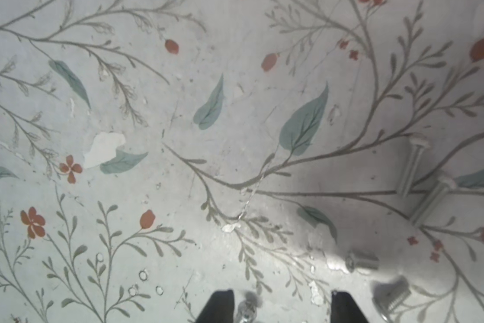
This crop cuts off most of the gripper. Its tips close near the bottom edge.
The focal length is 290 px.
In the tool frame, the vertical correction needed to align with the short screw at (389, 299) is 2.9 cm down.
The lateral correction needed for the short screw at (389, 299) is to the right.
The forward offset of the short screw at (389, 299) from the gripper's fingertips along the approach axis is 2.5 cm.
